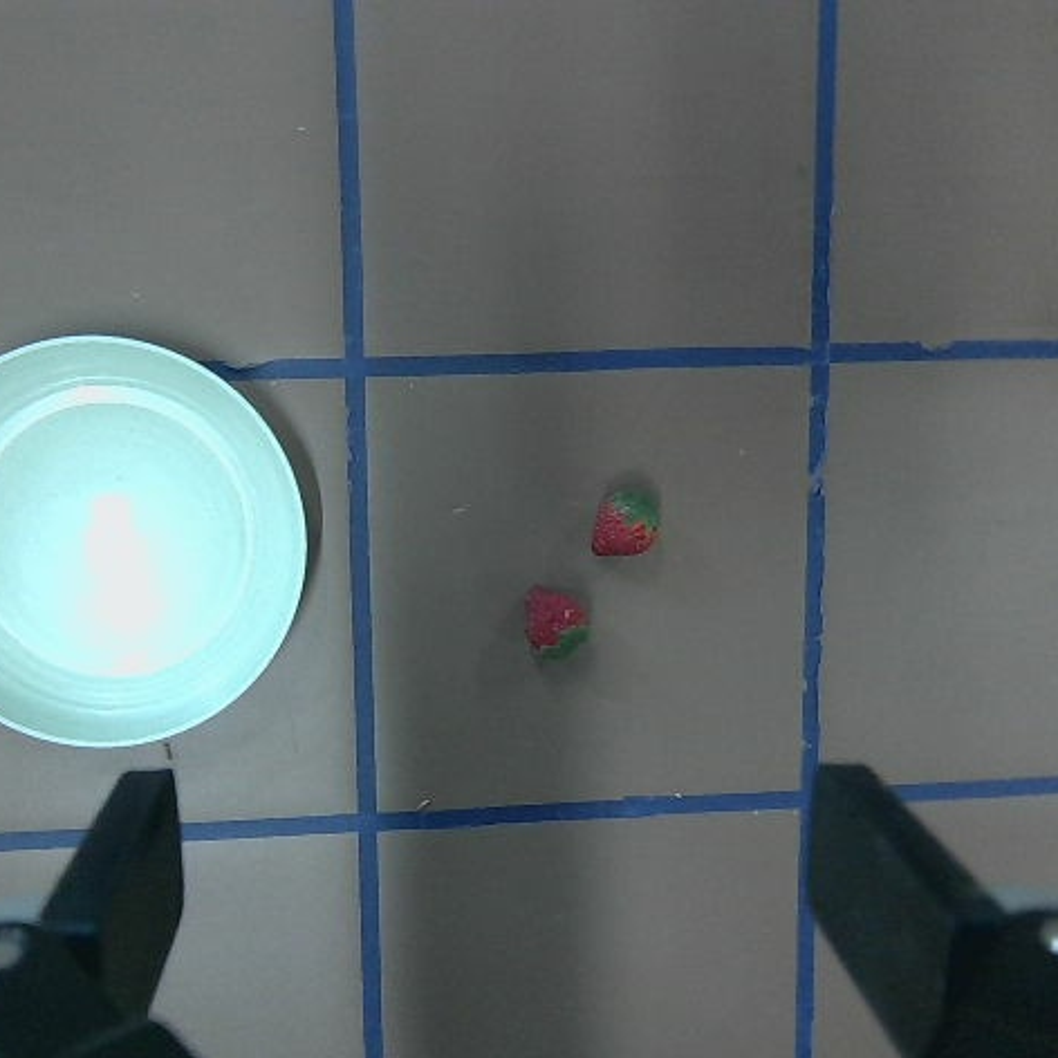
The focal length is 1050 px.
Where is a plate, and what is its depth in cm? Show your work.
Location: (97, 539)
Edge pixels: (97, 337), (97, 747)
Size in the image = 747 − 337 = 410 px
Real size ≈ 19.7 cm
Depth = focal length × real size / size in the image = 1050 × 19.7 / 410 = 50.5 cm
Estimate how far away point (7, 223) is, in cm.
50.3
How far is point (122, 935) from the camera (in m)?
0.117
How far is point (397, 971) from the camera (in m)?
0.560
